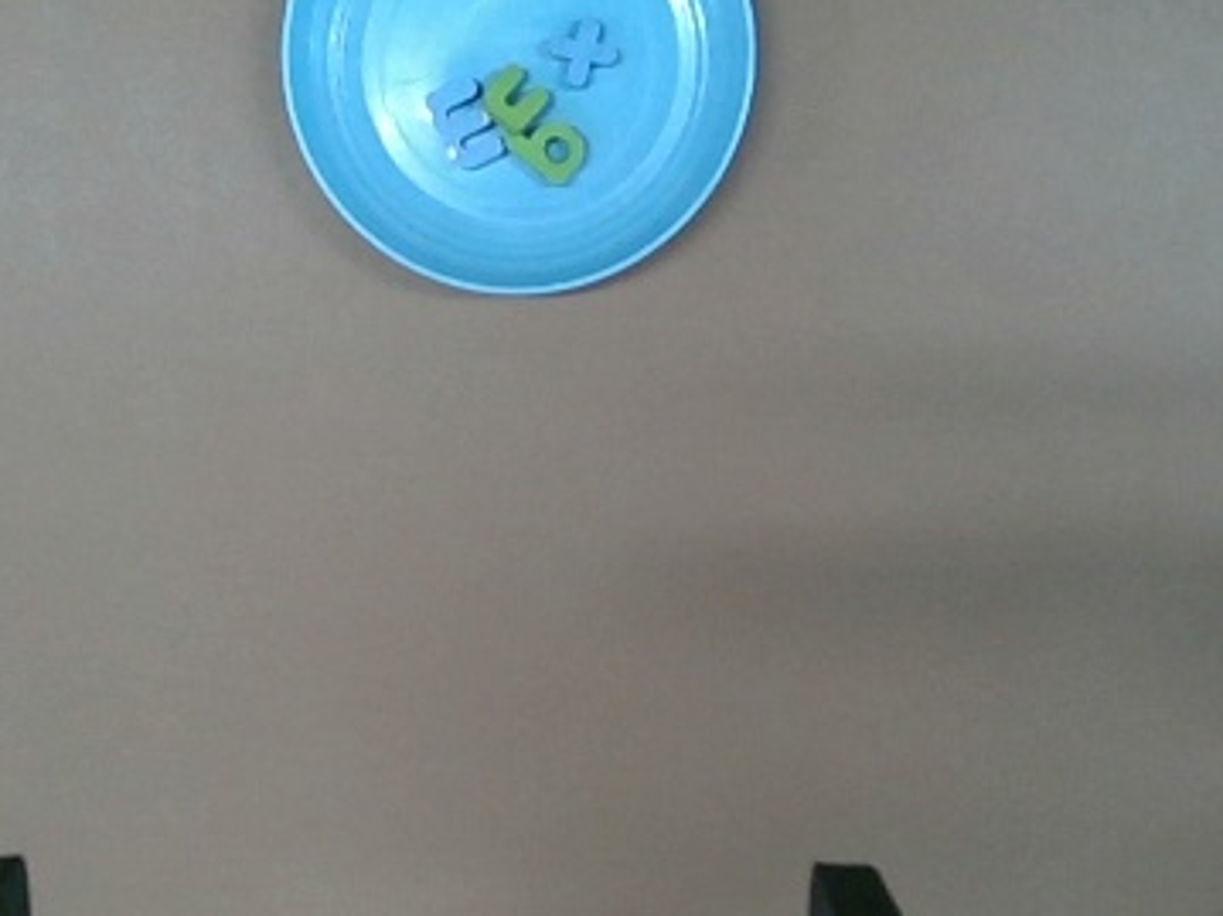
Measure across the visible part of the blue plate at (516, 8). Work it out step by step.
True span: about 19.8 cm
Edges: (284, 51), (754, 51)
Span in pixels = 754 - 284 = 470 px
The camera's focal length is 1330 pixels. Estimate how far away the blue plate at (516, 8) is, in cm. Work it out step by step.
Distance from the camera = focal length * true span / span in pixels = 1330 * 19.8 / 470 = 56.0 cm
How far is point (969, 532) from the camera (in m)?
0.60
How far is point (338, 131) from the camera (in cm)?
57.2
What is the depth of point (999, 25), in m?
0.57
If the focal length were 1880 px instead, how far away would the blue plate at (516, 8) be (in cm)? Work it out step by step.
Distance from the camera = focal length * true span / span in pixels = 1880 * 19.8 / 470 = 79.2 cm
